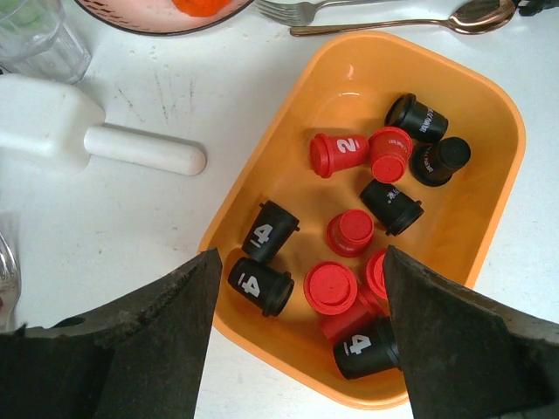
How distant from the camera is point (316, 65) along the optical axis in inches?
9.82

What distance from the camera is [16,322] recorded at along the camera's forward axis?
265 millimetres

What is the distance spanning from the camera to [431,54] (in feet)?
0.821

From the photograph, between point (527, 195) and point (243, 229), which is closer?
point (243, 229)

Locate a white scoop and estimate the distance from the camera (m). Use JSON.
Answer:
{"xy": [87, 139], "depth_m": 0.285}

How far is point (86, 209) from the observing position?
0.287m

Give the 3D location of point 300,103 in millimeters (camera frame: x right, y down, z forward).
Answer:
(16, -82, 259)

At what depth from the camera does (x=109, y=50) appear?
12.75 inches

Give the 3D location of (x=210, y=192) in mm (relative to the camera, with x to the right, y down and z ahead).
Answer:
(-60, -16, 291)

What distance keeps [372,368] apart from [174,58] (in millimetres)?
311

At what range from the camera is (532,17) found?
0.336 meters

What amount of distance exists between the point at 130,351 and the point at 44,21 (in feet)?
1.032

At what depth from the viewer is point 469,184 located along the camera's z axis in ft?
0.882

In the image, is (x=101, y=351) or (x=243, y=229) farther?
(x=243, y=229)

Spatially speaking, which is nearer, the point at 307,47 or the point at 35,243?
the point at 35,243

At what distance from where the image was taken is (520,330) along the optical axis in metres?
0.065

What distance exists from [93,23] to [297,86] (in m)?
0.233

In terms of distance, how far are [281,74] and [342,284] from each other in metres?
0.201
